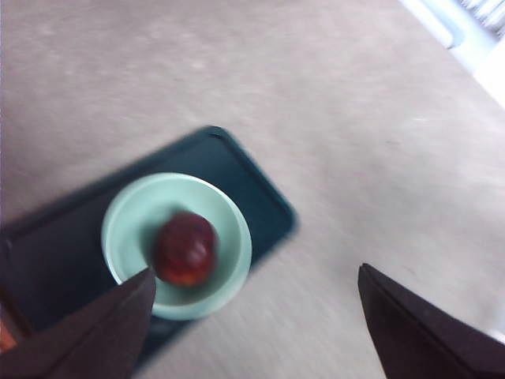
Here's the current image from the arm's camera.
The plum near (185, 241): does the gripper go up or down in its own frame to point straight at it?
down
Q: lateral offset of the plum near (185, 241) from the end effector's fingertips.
left 2.6 in
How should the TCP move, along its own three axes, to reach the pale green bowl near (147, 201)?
left 4.2 in, then down 2.3 in, then forward 8.3 in
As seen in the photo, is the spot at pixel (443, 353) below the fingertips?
yes
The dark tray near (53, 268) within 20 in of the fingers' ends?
yes
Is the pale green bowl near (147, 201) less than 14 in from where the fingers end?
yes
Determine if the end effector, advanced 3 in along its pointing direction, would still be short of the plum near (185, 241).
yes
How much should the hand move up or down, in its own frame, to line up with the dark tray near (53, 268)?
down 4.0 in
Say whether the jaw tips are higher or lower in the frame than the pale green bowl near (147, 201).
lower
